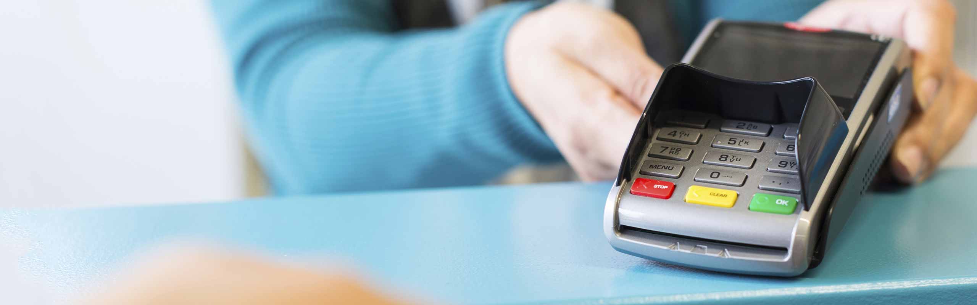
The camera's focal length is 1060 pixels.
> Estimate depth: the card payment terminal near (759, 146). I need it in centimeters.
About 41.3 centimeters.
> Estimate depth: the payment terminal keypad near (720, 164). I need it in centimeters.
About 40.8 centimeters.
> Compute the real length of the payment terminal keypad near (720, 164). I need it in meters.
Probably 0.060 meters.
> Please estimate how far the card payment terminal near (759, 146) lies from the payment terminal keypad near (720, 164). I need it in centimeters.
I'd say 1.9 centimeters.
